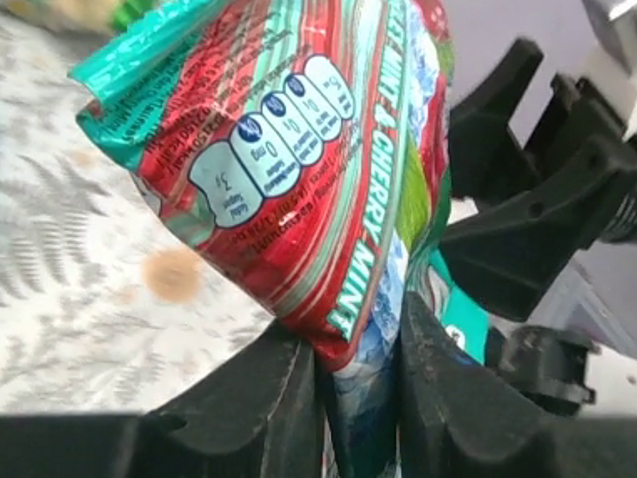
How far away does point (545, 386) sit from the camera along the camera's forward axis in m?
0.52

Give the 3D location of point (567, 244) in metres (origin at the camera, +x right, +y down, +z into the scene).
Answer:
(0.116, 0.003, 0.297)

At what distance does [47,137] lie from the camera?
54.5 centimetres

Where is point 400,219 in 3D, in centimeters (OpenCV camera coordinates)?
(1.6, -0.4, 12.3)

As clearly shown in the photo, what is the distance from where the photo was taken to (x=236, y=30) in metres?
0.11

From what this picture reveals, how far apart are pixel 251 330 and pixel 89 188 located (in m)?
0.18

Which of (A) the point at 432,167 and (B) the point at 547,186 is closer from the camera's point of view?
(A) the point at 432,167

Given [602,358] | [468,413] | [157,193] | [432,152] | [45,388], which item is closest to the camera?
[468,413]

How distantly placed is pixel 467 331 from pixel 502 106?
0.18 m

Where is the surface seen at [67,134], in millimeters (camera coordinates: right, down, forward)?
(-206, -87, 555)

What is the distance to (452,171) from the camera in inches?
14.84

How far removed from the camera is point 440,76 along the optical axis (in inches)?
5.71

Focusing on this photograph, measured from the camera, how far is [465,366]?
0.09 metres

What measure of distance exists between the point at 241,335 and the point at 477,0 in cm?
44.7

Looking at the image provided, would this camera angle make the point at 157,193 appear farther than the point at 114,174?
No

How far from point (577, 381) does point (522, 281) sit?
0.854 ft

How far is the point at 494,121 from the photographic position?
358 mm

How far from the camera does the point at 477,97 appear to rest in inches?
14.05

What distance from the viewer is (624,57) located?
285mm

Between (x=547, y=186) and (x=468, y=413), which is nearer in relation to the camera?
(x=468, y=413)

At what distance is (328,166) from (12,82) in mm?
517

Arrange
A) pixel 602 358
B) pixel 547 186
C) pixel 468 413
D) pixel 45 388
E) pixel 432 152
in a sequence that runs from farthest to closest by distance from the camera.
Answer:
pixel 602 358, pixel 45 388, pixel 547 186, pixel 432 152, pixel 468 413

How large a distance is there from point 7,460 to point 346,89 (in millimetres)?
95
